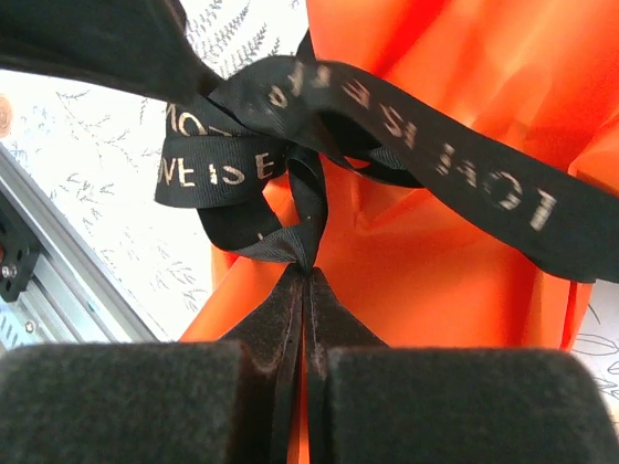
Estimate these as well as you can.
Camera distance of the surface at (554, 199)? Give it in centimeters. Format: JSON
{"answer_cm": 11.7}
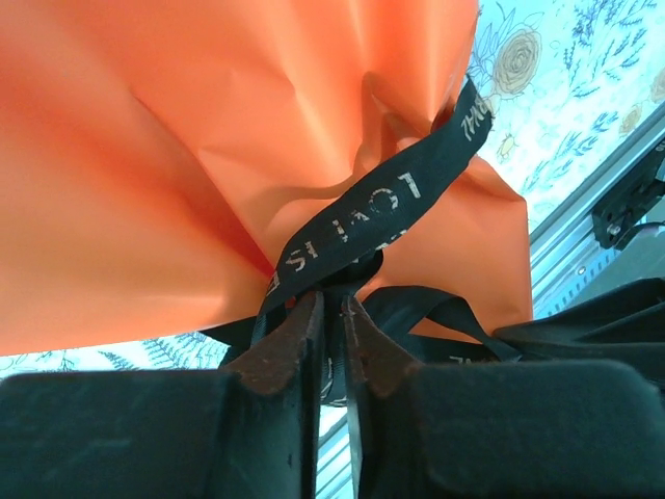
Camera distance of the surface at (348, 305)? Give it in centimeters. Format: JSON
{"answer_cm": 12.9}
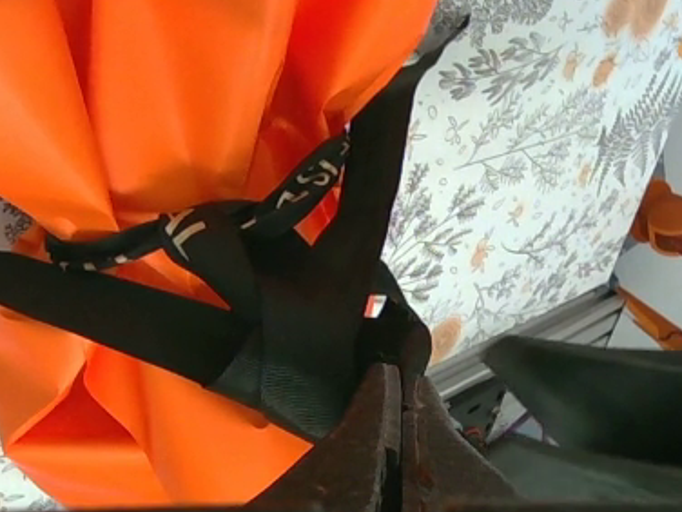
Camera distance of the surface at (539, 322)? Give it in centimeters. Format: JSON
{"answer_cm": 59.6}
